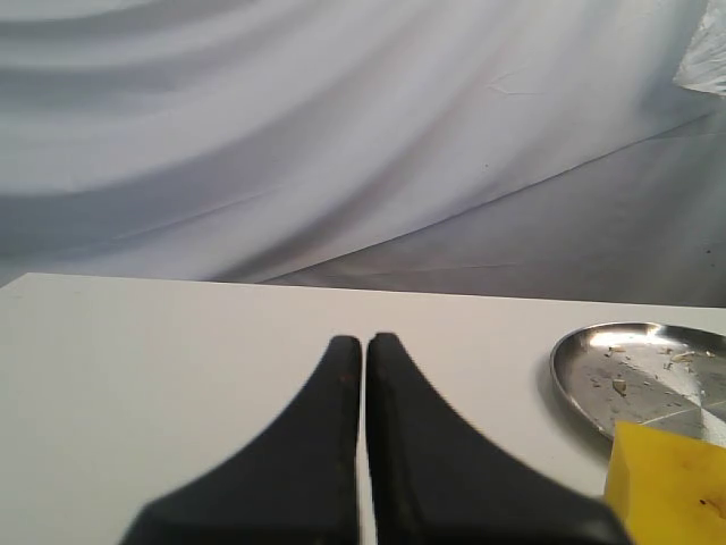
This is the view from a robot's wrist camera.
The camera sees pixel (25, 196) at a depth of 46.2 inches.
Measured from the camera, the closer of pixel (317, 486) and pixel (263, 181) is pixel (317, 486).
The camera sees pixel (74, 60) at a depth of 43.4 inches.
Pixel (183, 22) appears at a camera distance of 42.8 inches.
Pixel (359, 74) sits 44.4 inches from the camera.
